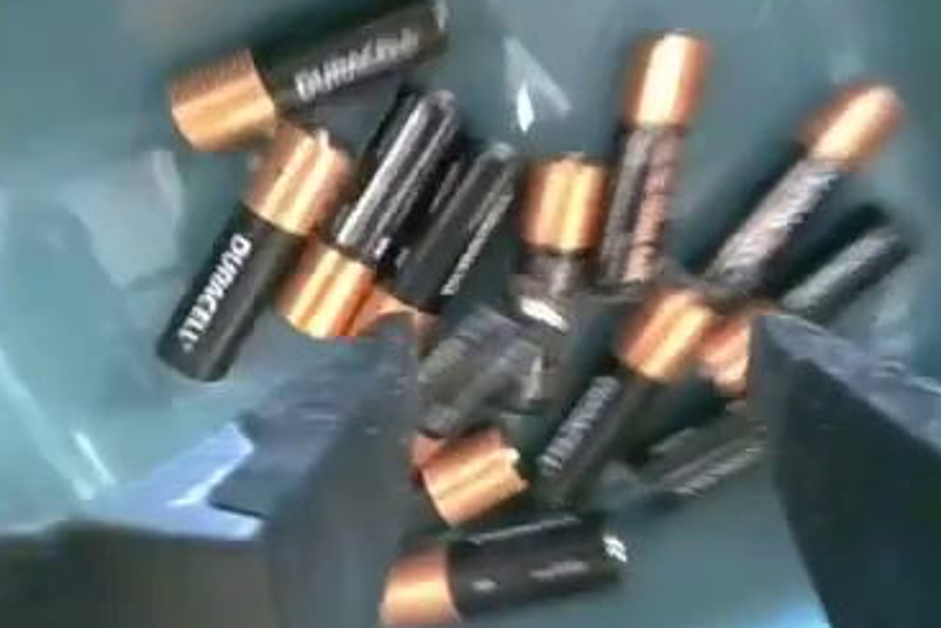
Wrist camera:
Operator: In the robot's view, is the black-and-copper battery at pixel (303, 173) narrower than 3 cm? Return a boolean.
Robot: true
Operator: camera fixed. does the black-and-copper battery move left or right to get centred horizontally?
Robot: right
